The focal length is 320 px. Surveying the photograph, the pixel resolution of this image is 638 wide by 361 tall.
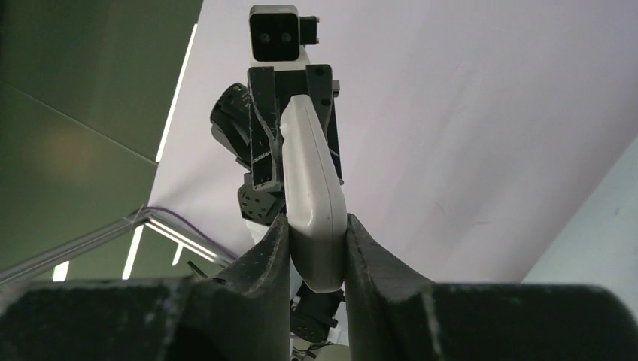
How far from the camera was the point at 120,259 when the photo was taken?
1.21 m

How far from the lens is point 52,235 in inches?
54.06

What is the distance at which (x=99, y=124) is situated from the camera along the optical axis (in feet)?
3.83

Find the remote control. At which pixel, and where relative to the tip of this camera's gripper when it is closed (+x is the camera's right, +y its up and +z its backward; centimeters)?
(312, 188), offset (-0.3, 1.5, 2.1)

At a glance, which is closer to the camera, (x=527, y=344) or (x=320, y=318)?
(x=527, y=344)

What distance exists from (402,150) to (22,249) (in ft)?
5.66

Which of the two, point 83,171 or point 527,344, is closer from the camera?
point 527,344

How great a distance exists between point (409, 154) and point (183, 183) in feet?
2.01

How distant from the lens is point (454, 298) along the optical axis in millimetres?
35

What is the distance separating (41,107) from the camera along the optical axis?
1225 mm

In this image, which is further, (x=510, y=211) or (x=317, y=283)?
(x=510, y=211)

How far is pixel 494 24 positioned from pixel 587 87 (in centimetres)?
22.0

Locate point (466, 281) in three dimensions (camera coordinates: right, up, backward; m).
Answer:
(0.353, -0.244, -0.786)

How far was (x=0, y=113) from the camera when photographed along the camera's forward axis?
50.77 inches

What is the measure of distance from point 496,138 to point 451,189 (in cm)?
14.5

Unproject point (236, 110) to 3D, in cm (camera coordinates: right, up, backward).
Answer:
(-8.9, 7.4, -33.9)

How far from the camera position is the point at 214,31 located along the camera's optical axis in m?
0.78

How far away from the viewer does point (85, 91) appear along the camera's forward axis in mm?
1152
